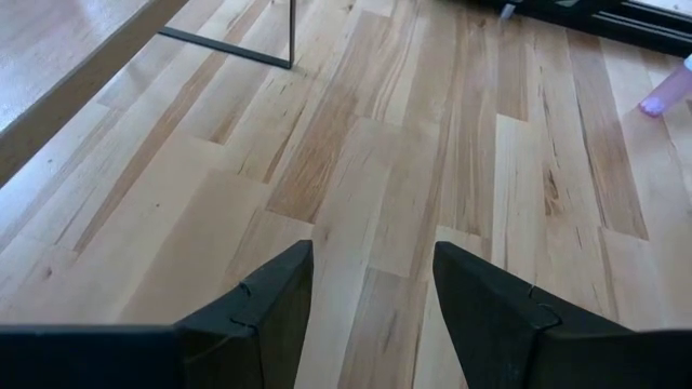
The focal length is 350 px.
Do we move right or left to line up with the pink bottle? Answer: right
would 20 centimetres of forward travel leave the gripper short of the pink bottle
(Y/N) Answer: Y
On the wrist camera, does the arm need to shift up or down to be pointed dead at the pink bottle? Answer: up
